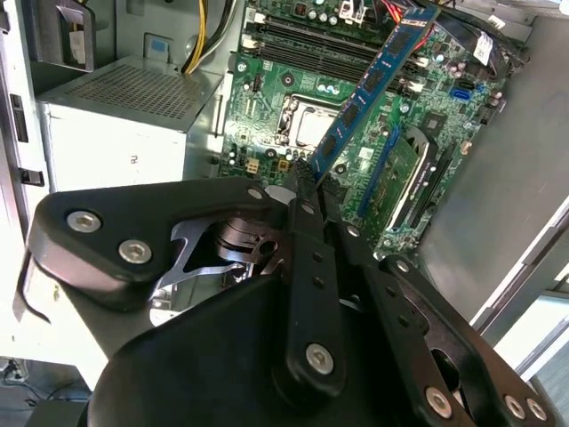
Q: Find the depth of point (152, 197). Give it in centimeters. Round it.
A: About 9 centimeters.
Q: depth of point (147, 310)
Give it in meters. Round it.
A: About 0.07 meters.
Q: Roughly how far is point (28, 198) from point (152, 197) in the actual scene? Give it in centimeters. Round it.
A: About 17 centimeters.
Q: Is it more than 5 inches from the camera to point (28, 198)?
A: Yes.
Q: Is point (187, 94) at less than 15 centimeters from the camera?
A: No.
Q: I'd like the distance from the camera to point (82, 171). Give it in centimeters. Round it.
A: About 21 centimeters.
